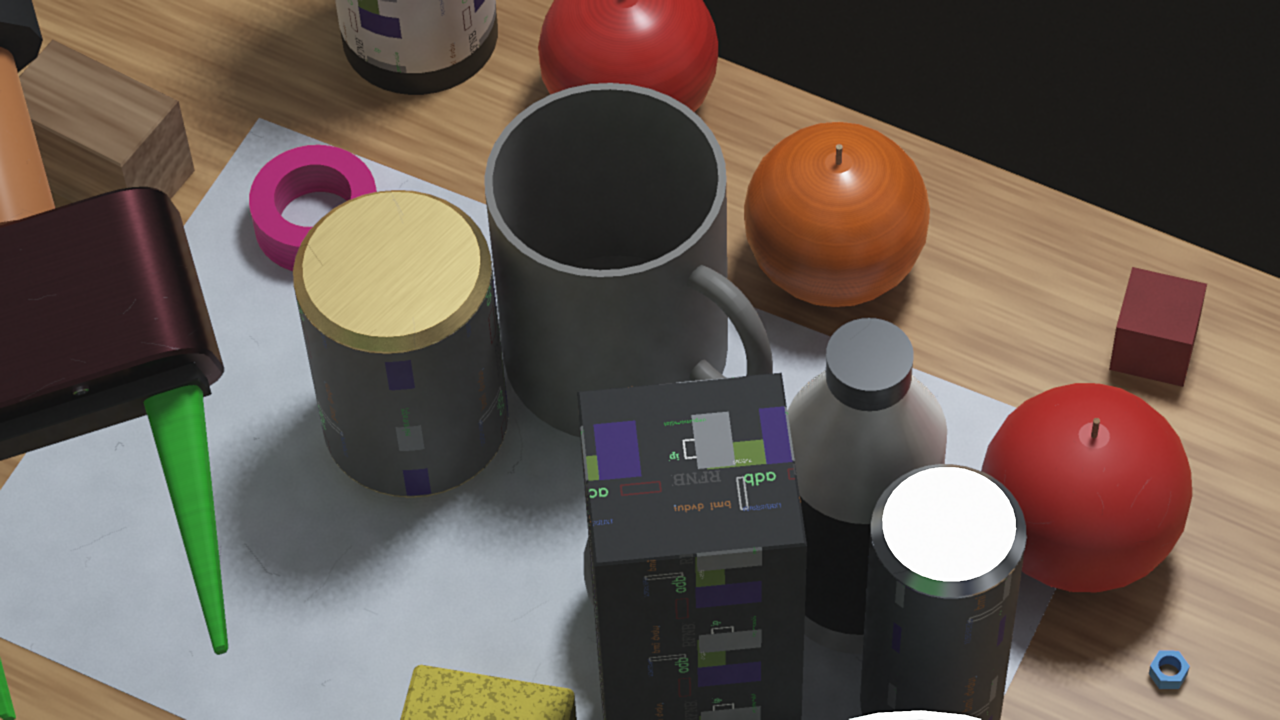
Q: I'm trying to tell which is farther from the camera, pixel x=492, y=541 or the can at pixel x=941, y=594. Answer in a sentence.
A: Measured from the camera, the farther of pixel x=492, y=541 and the can at pixel x=941, y=594 is pixel x=492, y=541.
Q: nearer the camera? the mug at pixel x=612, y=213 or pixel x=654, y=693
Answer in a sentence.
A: Of the mug at pixel x=612, y=213 and pixel x=654, y=693, the shallower in depth is pixel x=654, y=693.
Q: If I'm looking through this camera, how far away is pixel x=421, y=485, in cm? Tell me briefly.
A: The depth of pixel x=421, y=485 is 126 cm.
